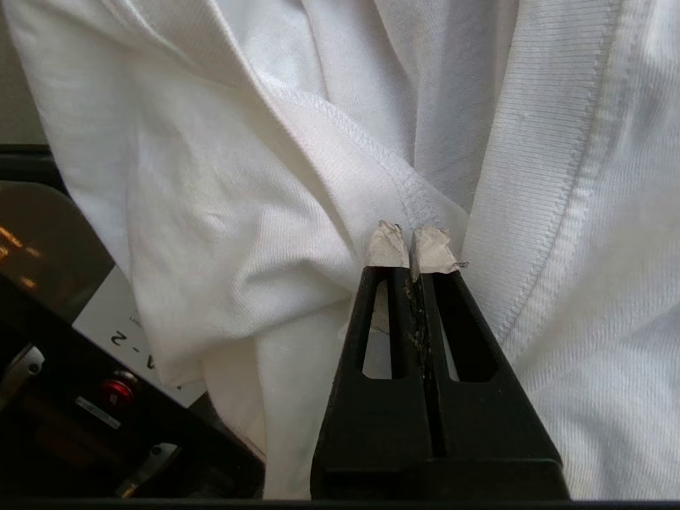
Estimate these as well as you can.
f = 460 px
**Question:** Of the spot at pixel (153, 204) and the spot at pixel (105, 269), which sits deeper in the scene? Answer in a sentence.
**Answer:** For the spot at pixel (153, 204) versus the spot at pixel (105, 269), the deeper object is the spot at pixel (105, 269).

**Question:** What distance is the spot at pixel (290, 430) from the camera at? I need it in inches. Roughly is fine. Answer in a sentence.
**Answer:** The camera sees the spot at pixel (290, 430) at a depth of 6 inches.

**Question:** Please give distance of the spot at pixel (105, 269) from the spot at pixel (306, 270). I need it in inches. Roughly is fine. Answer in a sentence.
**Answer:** From the spot at pixel (105, 269) to the spot at pixel (306, 270) it is 8 inches.

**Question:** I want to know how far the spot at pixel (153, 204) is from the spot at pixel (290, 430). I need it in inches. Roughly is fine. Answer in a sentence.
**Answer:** Measured point to point, the spot at pixel (153, 204) and the spot at pixel (290, 430) are 4 inches apart.

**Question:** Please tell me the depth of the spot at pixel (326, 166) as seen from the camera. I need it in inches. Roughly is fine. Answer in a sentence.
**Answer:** The z-distance from the camera to the spot at pixel (326, 166) is 6 inches.

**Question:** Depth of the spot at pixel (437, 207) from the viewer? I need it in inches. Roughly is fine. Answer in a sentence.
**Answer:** The estimated depth of the spot at pixel (437, 207) from the camera is 6 inches.

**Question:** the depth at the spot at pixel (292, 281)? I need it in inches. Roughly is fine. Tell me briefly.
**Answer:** The spot at pixel (292, 281) sits 6 inches from the camera.

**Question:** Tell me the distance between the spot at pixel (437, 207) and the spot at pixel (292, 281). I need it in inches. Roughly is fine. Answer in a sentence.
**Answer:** Between the spot at pixel (437, 207) and the spot at pixel (292, 281), the distance is 2 inches.

